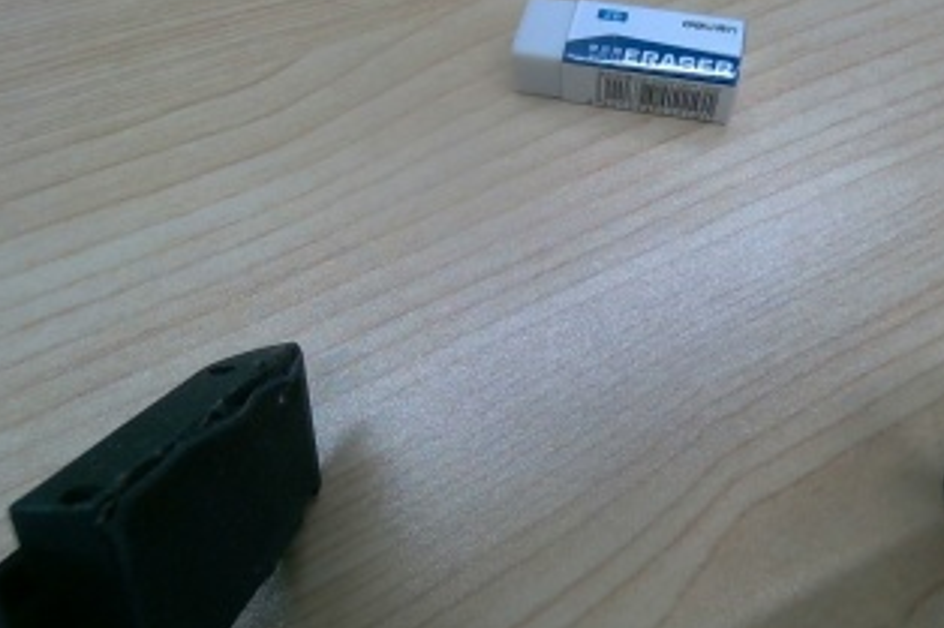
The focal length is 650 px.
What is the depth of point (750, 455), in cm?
9.8
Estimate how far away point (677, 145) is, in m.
0.125
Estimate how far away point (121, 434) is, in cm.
6.2
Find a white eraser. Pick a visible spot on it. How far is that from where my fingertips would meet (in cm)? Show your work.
Where the fingertips would meet: at (624, 368), depth ≈ 11.2 cm
White eraser: at (620, 55), depth ≈ 12.0 cm
Forward = object depth - fingertip depth = 12.0 - 11.2 = 0.8 cm
Right of the fingertips ≈ 0.0 cm
Down from the fingertips ≈ -5.7 cm
Straight-line distance = sqrt(forward^2 + right^2 + down^2) = sqrt(0.8^2 + 0.0^2 + (-5.7)^2) = 5.8 cm
